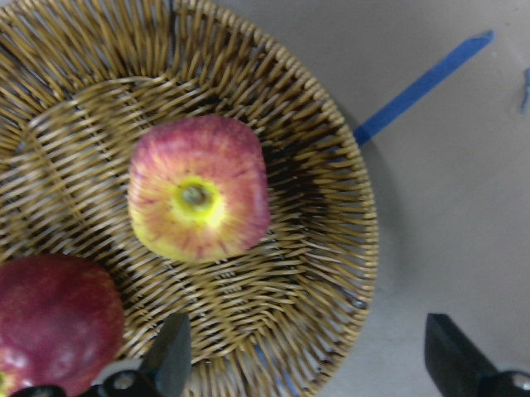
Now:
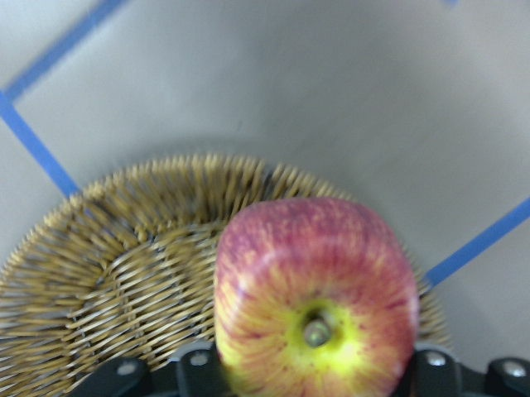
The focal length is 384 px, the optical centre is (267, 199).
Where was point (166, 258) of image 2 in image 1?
[86, 116]
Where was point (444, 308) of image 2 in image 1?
[372, 166]
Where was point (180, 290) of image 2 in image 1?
[104, 150]
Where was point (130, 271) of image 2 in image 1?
[50, 132]
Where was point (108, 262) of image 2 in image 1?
[26, 121]
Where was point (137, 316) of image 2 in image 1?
[62, 179]
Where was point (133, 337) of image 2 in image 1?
[62, 202]
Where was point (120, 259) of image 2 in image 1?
[38, 118]
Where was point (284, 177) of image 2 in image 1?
[185, 4]
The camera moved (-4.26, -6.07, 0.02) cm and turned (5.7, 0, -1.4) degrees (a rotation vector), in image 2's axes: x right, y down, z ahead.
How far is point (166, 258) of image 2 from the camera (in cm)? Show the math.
Same point in image 1: (86, 116)
Lens distortion: small
Without the rotation = (86, 116) rotated by (-5.7, 0, 1.4) degrees = (91, 151)
Disparity in y = 151 - 258 = -107 px
Pixels from centre = 151 - 199 = -48 px
Depth = (focal length × move down - pixels from centre × move ahead) / disparity = (384 × (-6.07) - (-48) × 0.02) / (-107) = (-2330.88 - (-0.96)) / (-107) = -2329.92 / (-107) = 21.8 cm
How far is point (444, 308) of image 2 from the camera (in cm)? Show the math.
Same point in image 1: (372, 166)
Lens distortion: small
Without the rotation = (372, 166) rotated by (-5.7, 0, 1.4) degrees = (372, 207)
Disparity in y = 207 - 308 = -101 px
Pixels from centre = 207 - 199 = 8 px
Depth = (focal length × move down - pixels from centre × move ahead) / disparity = (384 × (-6.07) - 8 × 0.02) / (-101) = (-2330.88 - 0.16) / (-101) = -2331.04 / (-101) = 23.1 cm
